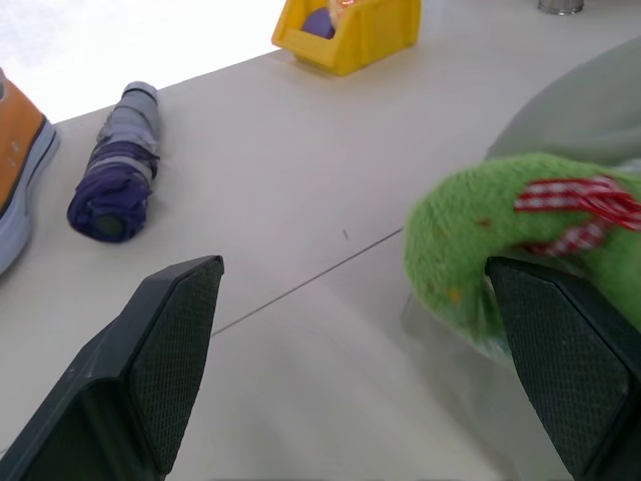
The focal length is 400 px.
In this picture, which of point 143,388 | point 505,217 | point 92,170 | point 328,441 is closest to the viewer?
point 143,388

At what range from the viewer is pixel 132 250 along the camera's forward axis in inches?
11.96

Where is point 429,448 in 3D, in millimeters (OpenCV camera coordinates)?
(50, 96, 182)

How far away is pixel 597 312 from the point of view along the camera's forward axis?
0.219 feet

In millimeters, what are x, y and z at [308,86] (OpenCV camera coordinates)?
(-15, -187, 471)

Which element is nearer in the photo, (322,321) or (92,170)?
(322,321)

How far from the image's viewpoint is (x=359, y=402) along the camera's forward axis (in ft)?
0.66

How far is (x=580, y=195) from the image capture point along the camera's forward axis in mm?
82

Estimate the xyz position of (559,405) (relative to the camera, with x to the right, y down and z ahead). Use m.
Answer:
(0.044, 0.030, 0.071)

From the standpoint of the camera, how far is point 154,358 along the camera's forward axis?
2.55 inches

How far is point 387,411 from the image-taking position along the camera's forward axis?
0.20 meters

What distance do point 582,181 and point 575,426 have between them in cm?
4.9

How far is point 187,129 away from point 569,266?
416mm

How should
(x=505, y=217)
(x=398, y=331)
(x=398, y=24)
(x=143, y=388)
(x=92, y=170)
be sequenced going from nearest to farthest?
(x=143, y=388) → (x=505, y=217) → (x=398, y=331) → (x=92, y=170) → (x=398, y=24)

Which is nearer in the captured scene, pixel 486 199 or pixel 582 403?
pixel 582 403

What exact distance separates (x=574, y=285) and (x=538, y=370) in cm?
1.8

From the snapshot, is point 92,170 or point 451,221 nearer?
point 451,221

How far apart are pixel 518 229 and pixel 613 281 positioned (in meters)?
0.02

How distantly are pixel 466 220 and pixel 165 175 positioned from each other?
0.33 meters

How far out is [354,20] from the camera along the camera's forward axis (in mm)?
440

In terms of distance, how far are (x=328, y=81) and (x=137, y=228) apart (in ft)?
0.95

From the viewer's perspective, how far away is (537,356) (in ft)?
0.26

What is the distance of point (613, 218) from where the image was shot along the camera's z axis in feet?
0.26
